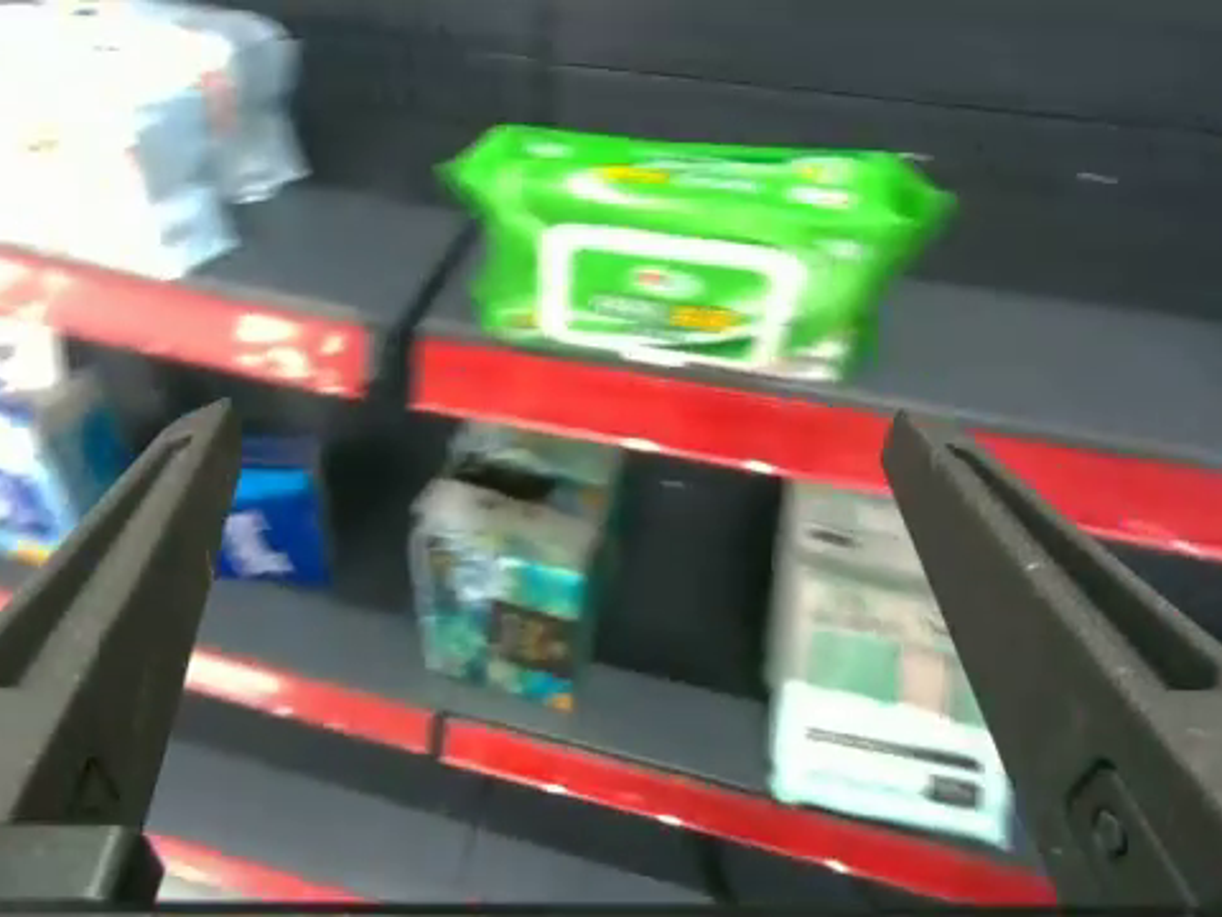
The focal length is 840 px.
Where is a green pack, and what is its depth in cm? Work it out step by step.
Position in the image: (686, 253)
Opposite edges: (684, 363), (700, 145)
Span in pixels = √((700 - 684)² + (363 - 145)²) = 219 px
Physical span ≈ 10.9 cm
Depth = focal length × physical span / span in pixels = 840 × 10.9 / 219 = 41.8 cm
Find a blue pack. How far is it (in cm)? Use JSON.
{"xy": [271, 548], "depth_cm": 86.9}
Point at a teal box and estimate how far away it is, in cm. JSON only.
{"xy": [515, 510], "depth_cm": 68.6}
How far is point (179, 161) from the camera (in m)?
0.49
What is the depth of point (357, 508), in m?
0.96
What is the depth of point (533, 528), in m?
0.67
